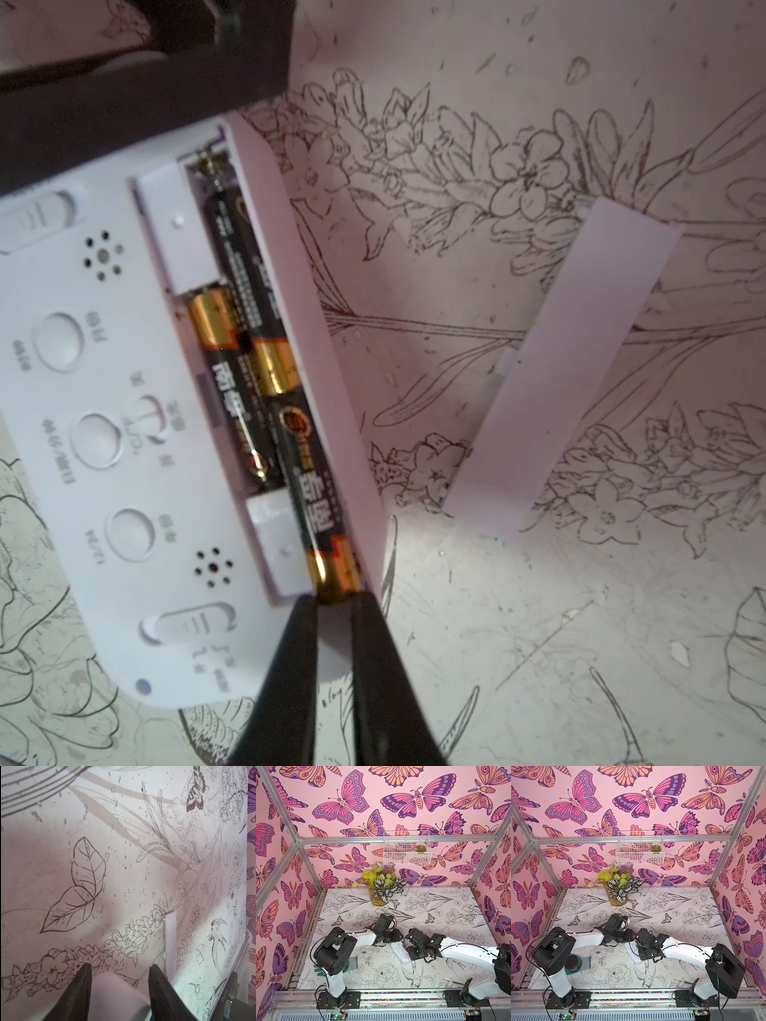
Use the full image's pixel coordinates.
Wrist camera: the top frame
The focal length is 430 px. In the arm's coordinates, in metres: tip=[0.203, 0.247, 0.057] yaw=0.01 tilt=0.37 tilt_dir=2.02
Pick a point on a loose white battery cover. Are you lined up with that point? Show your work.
Loose white battery cover: at (565, 371)
Going straight down, the gripper lands at: (337, 615)
Gap right in the image: about 0.058 m
Gap up in the image: about 0.048 m
Image right, in the arm's axes = (cos(yaw), sin(yaw)) = (cos(0.01), sin(0.01)) = (1.000, 0.010)
Image up, in the arm's axes = (-sin(yaw), cos(yaw)) = (-0.010, 1.000)
Move = gap right * image right + gap up * image up = 0.058 * (1.000, 0.010) + 0.048 * (-0.010, 1.000) = (0.058, 0.049) m
Target = tip + move = (0.203, 0.247) + (0.058, 0.049) = (0.261, 0.296) m
Distance to move = sqrt(0.058^2 + 0.049^2) = 0.076 m
Lined up (within 0.02 m)? 0.076 >= 0.02, so no
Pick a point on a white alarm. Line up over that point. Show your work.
White alarm: at (48, 410)
Going straight down, the gripper lands at: (337, 615)
Gap right in the image: about -0.069 m
Gap up in the image: about 0.042 m
Image right, in the arm's axes = (cos(yaw), sin(yaw)) = (cos(0.01), sin(0.01)) = (1.000, 0.010)
Image up, in the arm's axes = (-sin(yaw), cos(yaw)) = (-0.010, 1.000)
Move = gap right * image right + gap up * image up = -0.069 * (1.000, 0.010) + 0.042 * (-0.010, 1.000) = (-0.069, 0.041) m
Target = tip + move = (0.203, 0.247) + (-0.069, 0.041) = (0.134, 0.288) m
Distance to move = sqrt((-0.069)^2 + 0.041^2) = 0.080 m
Lined up before moving (within 0.02 m)? 0.080 >= 0.02, so no
